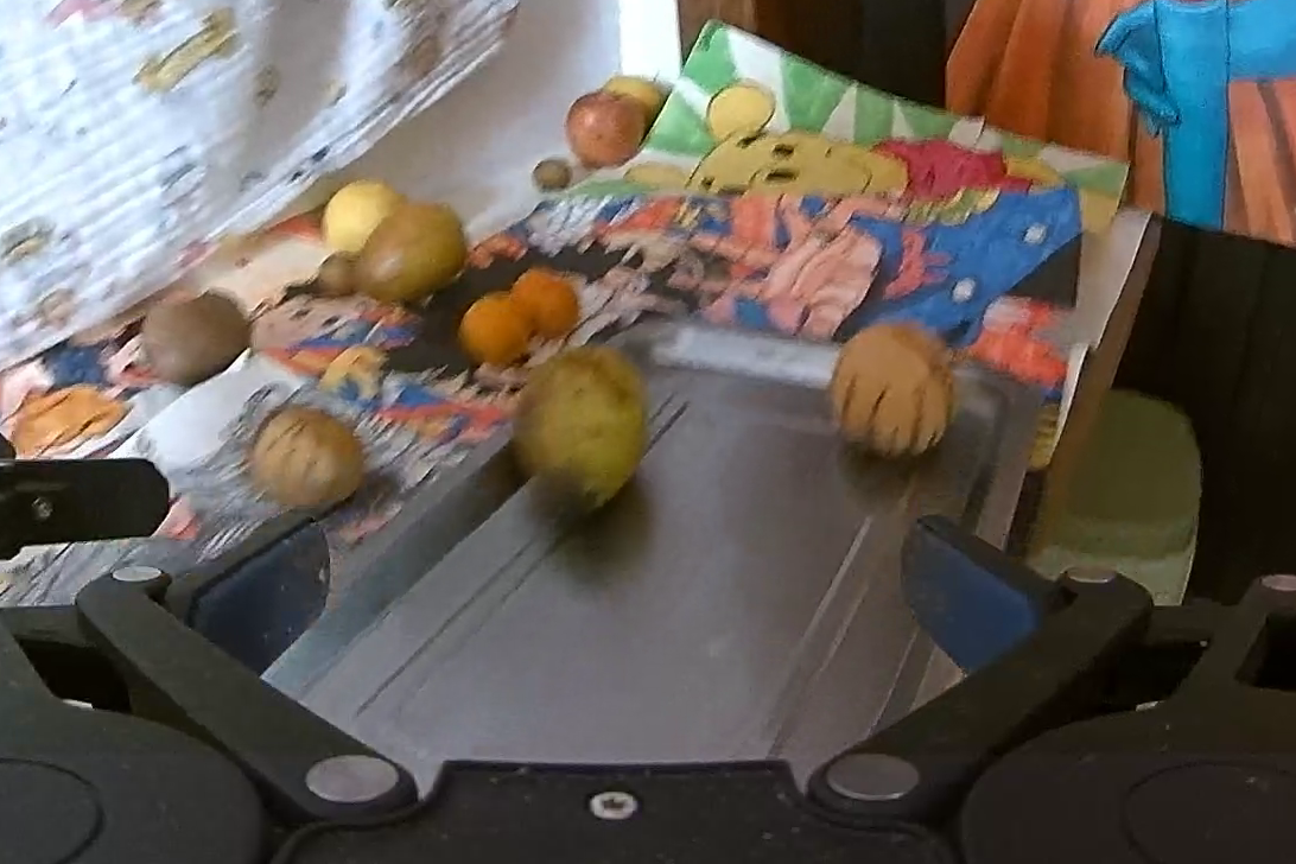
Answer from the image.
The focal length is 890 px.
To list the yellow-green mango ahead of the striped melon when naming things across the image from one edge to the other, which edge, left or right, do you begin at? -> Left
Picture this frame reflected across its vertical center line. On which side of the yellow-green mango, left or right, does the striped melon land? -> Left
